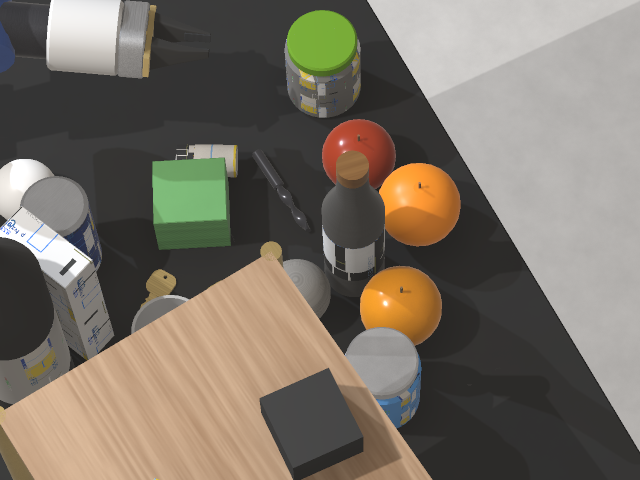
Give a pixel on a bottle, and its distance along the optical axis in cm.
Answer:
(353, 227), 201.1 cm

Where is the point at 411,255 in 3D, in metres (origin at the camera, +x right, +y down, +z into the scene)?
(0.092, 0.016, 2.164)

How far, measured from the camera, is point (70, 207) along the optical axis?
2.06 m

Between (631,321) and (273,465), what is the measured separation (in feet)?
4.60

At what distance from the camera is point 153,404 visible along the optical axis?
1.77m

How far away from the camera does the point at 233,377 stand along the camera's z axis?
70.17 inches

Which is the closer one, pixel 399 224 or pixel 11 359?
pixel 11 359

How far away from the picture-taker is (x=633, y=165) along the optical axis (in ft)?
10.40

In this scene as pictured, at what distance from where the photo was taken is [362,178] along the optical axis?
1.95m

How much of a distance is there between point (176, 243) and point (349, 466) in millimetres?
481

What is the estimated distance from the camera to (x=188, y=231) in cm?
213.7

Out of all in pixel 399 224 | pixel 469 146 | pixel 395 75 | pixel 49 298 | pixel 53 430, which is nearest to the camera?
pixel 53 430

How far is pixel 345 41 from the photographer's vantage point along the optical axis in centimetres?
215.4

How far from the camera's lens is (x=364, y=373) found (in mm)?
2007

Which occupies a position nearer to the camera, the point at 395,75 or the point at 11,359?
the point at 11,359

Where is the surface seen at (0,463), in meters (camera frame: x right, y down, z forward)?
(-0.308, 0.216, 2.082)

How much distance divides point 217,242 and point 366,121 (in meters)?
0.19

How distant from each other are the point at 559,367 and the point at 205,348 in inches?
18.03
